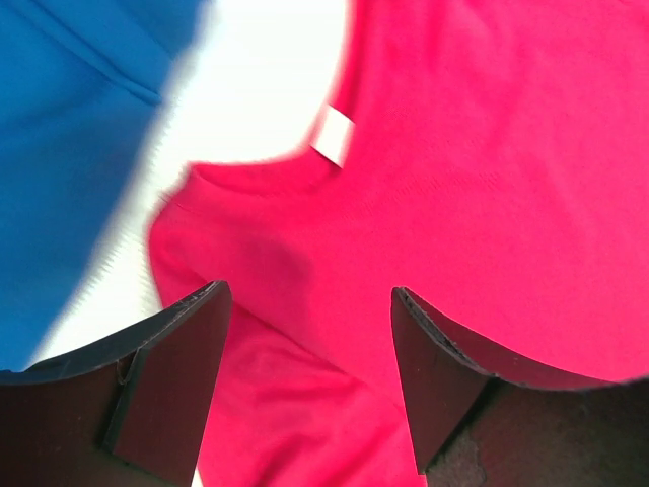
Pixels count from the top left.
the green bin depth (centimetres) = No green bin in view
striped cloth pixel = No striped cloth in this image
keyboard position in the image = Not in view
white neck tag position in the image = (333,137)
the red cloth located at (487,183) z distance from camera (centimetres) = 26.2
farther from camera (the spot at pixel (303,18) vs the spot at pixel (558,332)) = spot at pixel (558,332)
the spot at pixel (106,324) camera distance (centimetres) = 21.2
